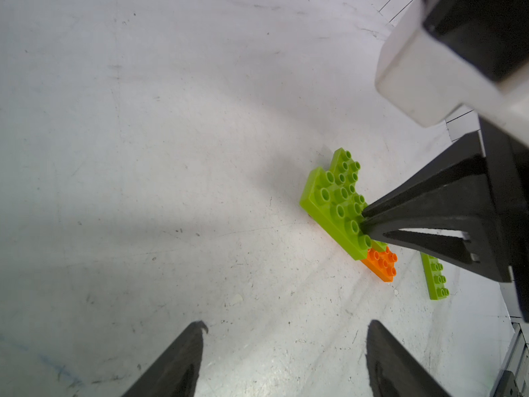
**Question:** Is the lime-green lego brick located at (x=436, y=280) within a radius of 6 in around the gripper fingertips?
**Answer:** nope

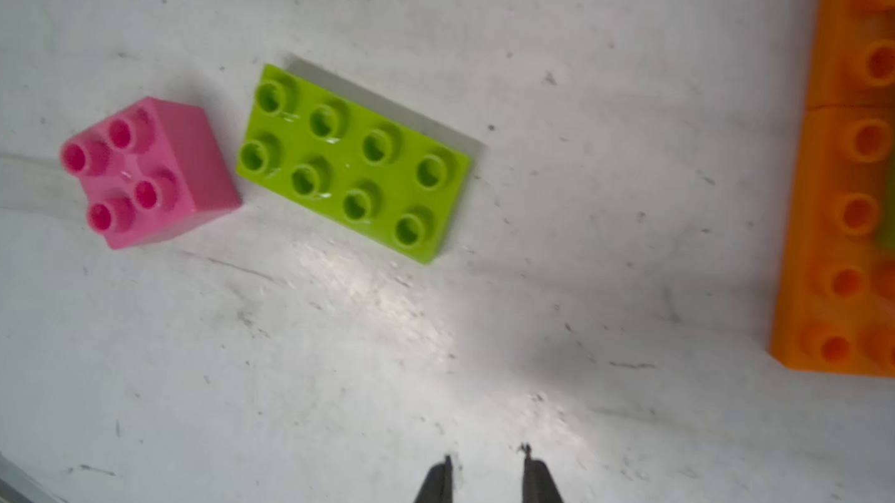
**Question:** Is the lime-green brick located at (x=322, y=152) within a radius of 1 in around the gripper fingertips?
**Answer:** nope

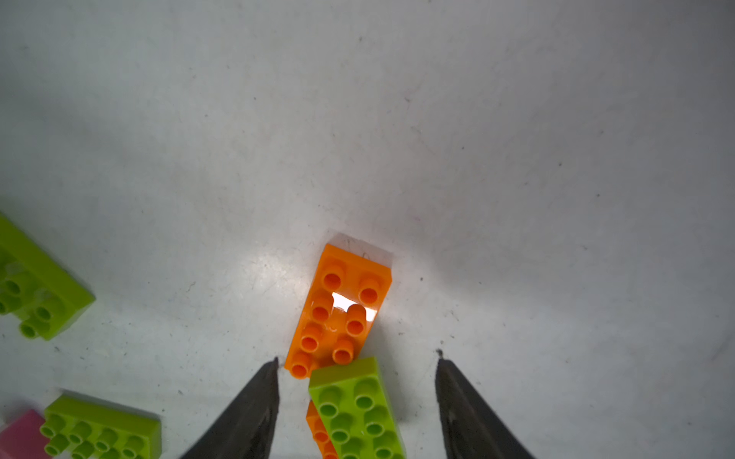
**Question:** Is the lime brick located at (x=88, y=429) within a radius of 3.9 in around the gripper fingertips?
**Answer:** nope

